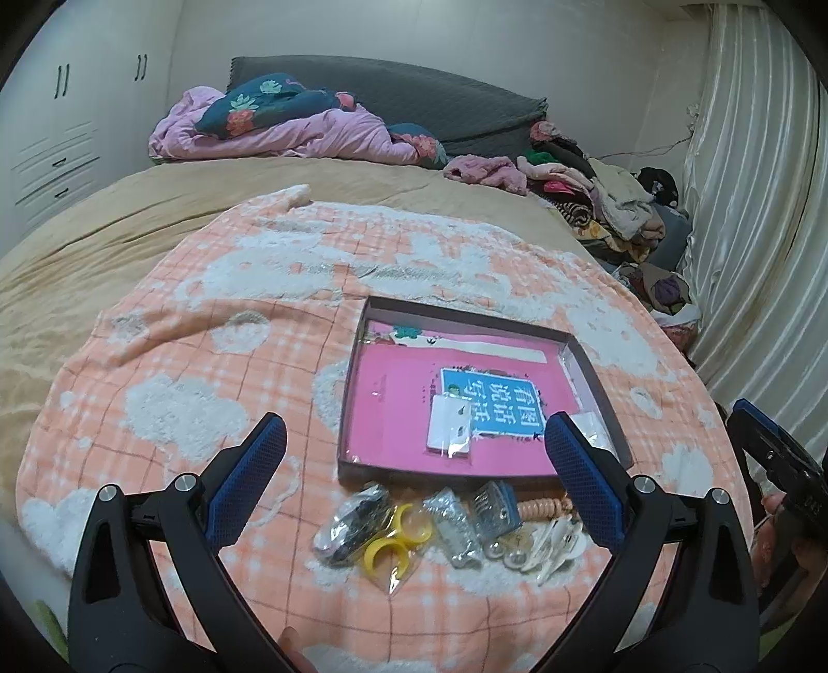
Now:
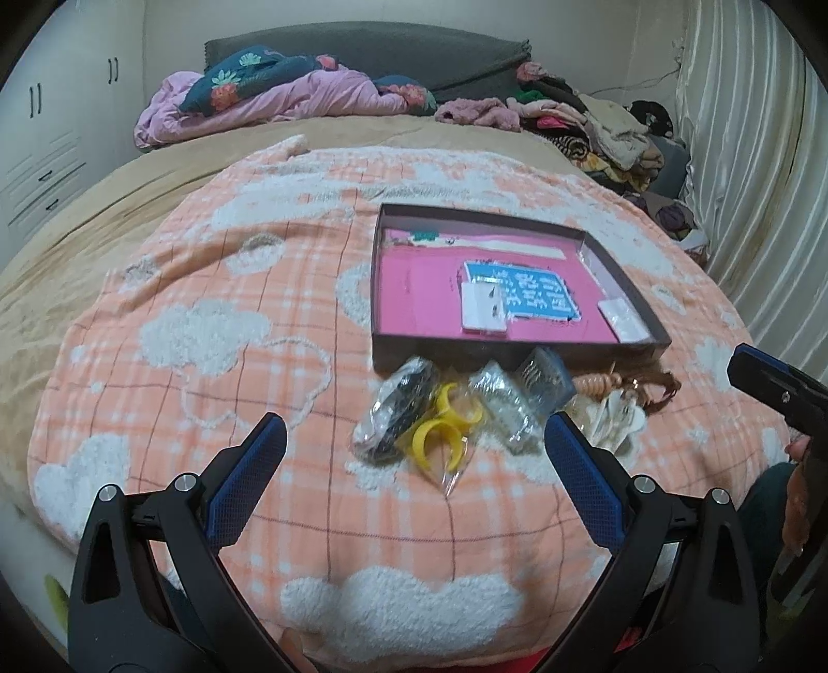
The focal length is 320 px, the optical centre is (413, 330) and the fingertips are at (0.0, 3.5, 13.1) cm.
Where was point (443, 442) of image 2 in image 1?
[393, 554]
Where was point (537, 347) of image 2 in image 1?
[491, 480]
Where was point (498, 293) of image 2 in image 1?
[467, 411]
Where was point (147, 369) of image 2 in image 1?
[132, 439]
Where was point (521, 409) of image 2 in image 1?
[467, 534]
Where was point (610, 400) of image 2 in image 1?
[556, 527]
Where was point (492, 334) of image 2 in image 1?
[454, 456]
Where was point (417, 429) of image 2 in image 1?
[369, 545]
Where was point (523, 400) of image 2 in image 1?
[470, 527]
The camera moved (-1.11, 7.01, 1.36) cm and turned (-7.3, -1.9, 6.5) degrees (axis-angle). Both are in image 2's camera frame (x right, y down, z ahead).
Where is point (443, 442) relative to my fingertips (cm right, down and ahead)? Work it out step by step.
Match in image 1: (393, 554)
Lens distortion: too large to triangulate
Depth by eye ≈ 20.7 cm
Right of the camera ≈ 2.0 cm
Down from the camera ≈ 7.7 cm
Offset = (right, down, depth) - fingertips = (2.0, 7.7, 20.7) - (0.0, 3.5, 13.1) = (2.0, 4.2, 7.6) cm
If I closed now, would that point be between the fingertips? no
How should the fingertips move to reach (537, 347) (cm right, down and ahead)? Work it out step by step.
Match in image 1: (491, 480)
Lens distortion: too large to triangulate
Depth by eye ≈ 23.0 cm
Right of the camera ≈ 9.4 cm
Down from the camera ≈ 1.3 cm
Offset = (right, down, depth) - fingertips = (9.4, 1.3, 23.0) - (0.0, 3.5, 13.1) = (9.4, -2.2, 9.9) cm
If I closed now, would that point be between the fingertips? no
